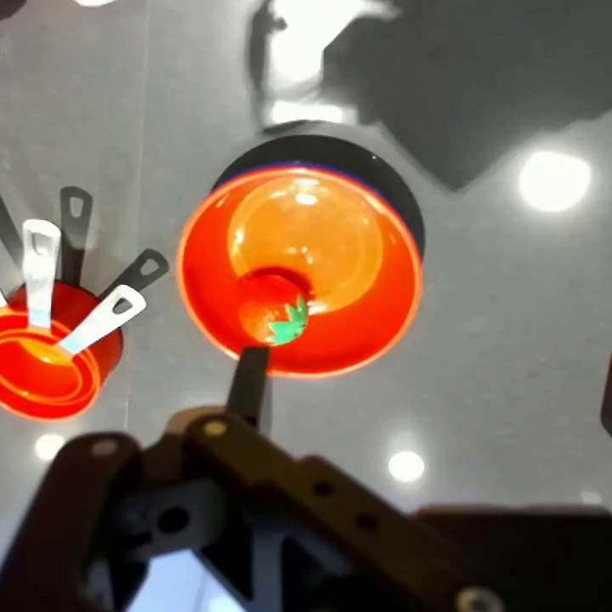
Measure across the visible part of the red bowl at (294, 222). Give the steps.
Actual size ≈ 14.0 cm
Edges: (178, 255), (420, 288)
Size in pixels = √((420 − 178)² + (288 − 255)²) = 244 px
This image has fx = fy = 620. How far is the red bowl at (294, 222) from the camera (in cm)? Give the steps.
Depth = focal length × actual size ÷ size in pixels = 620 × 14.0 ÷ 244 = 35.6 cm
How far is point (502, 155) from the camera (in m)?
0.361
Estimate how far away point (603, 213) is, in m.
0.375
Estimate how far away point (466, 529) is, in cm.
9.2
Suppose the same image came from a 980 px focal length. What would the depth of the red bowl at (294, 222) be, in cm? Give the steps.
Depth = focal length × actual size ÷ size in pixels = 980 × 14.0 ÷ 244 = 56.2 cm
